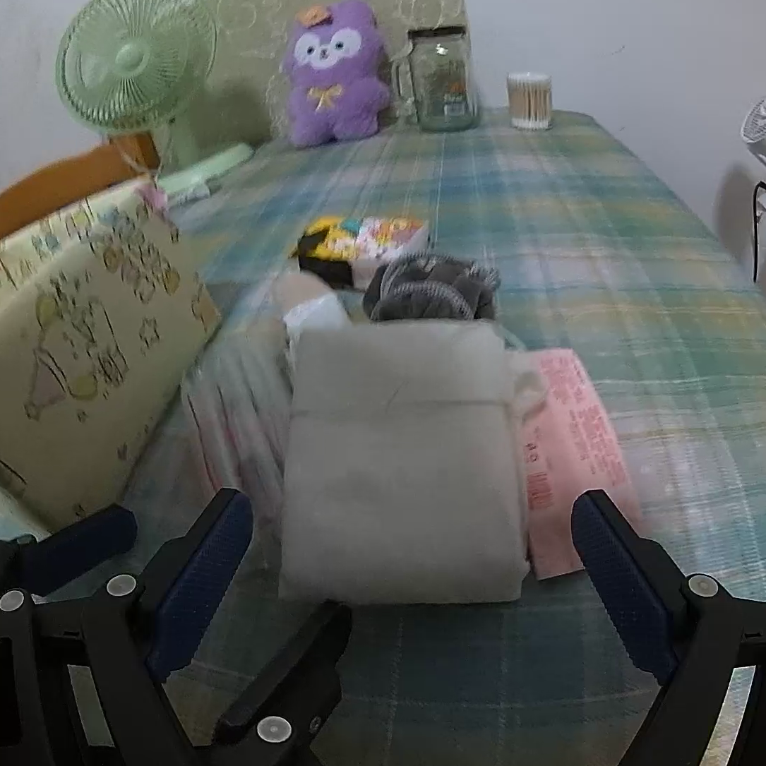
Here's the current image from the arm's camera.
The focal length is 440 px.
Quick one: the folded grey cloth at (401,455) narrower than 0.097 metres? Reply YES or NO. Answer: YES
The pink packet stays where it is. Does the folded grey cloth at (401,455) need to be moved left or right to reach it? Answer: right
